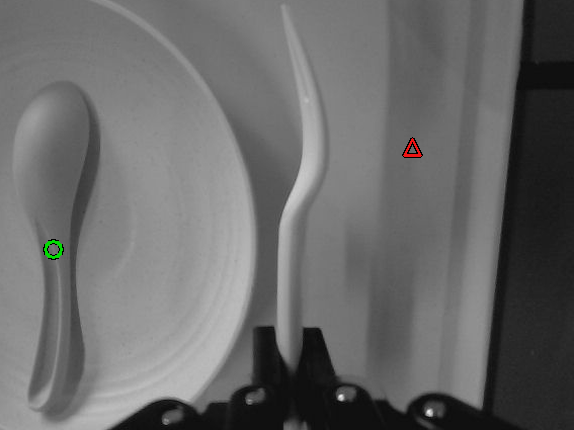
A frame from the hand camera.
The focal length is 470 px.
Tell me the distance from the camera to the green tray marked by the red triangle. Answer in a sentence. The green tray marked by the red triangle is at a depth of 17.9 cm.
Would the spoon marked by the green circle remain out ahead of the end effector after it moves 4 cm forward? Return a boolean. true
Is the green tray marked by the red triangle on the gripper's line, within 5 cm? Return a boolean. false
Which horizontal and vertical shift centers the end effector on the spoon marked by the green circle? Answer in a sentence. To point right at the spoon marked by the green circle, I need to shift 10.2 cm to the left and 2.5 cm up.
